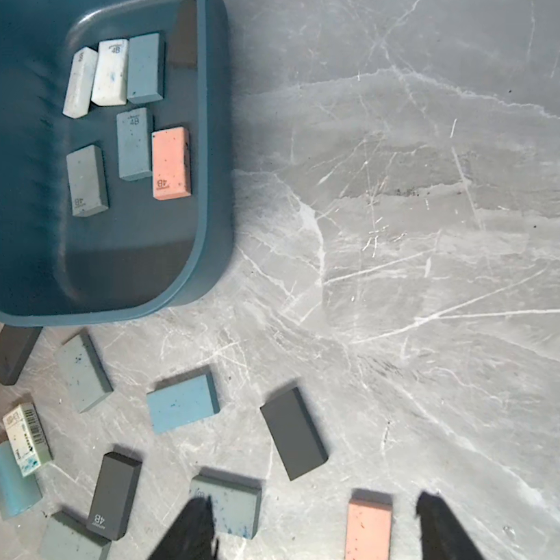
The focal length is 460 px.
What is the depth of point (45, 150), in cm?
34.2
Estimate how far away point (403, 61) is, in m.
0.304
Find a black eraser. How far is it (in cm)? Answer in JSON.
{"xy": [287, 417], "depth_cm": 28.0}
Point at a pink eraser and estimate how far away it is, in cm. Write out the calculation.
Pixel: (168, 140)
Opposite edges: (169, 129), (172, 199)
Size in the image = √((172 - 169)² + (199 - 129)²) = 70 px
Actual size ≈ 4.7 cm
Depth = focal length × actual size / size in the image = 460 × 4.7 / 70 = 30.9 cm
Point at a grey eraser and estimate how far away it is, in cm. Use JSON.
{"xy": [118, 477], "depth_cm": 30.0}
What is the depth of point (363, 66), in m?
0.310
